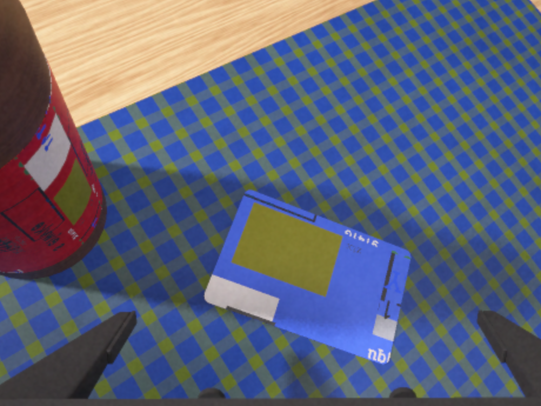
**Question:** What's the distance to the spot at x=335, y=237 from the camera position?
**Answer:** I'd estimate 22.2cm.

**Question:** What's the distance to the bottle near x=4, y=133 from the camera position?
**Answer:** I'd estimate 10.0cm.

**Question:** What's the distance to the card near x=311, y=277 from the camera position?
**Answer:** I'd estimate 21.4cm.

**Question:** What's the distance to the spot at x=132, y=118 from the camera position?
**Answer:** I'd estimate 22.3cm.

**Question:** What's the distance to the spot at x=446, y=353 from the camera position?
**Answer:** I'd estimate 21.5cm.

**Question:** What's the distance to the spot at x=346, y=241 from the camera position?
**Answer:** I'd estimate 22.2cm.

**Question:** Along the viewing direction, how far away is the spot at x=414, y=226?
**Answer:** Its depth is about 23.2cm.

